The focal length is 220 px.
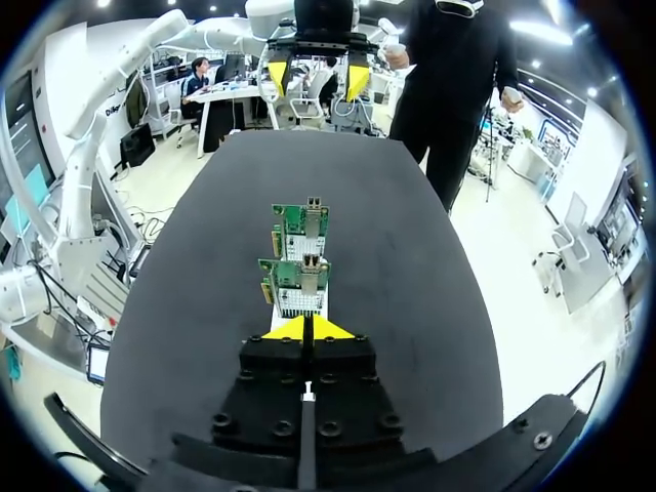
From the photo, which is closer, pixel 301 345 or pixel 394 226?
pixel 301 345

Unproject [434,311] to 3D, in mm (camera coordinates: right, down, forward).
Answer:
(195, 119, 306)

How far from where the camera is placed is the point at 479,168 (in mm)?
2424

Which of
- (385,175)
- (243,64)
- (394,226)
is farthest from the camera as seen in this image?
(243,64)

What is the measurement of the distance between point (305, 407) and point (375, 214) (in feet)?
1.260

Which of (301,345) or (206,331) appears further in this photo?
(206,331)

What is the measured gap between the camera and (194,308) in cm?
29.7

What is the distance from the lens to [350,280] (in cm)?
34.6

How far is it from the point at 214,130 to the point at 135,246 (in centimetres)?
161.7

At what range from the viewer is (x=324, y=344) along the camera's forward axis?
0.082 meters

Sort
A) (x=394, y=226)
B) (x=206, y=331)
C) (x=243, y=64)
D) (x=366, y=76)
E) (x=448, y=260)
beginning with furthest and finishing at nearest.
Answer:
(x=243, y=64) > (x=394, y=226) > (x=448, y=260) > (x=206, y=331) > (x=366, y=76)

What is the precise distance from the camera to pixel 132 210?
5.205 ft

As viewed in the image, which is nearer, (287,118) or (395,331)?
(395,331)

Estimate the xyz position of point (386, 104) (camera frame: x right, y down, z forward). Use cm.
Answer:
(167.4, -319.0, 419.5)

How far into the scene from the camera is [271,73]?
0.169 m

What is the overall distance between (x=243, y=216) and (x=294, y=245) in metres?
0.208

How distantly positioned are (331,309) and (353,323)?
0.039m

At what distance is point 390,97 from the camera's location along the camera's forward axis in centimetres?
368.9

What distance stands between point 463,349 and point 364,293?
0.201 metres

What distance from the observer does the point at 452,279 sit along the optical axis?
346mm

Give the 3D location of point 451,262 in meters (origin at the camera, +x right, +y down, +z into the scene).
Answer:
(0.270, 0.047, 0.370)

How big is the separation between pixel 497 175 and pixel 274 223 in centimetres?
323.2

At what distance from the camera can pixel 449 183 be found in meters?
0.855
